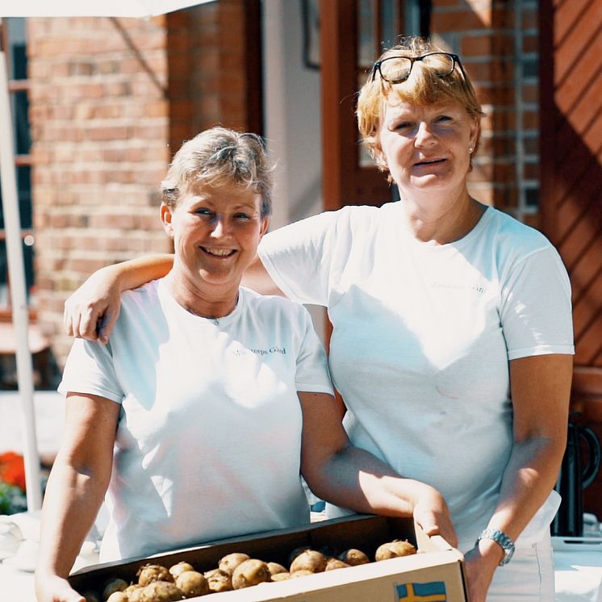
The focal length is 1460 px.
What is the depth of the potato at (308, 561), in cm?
207.1
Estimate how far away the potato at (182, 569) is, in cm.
206.1
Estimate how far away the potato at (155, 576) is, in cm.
204.0
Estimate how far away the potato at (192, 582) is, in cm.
201.1
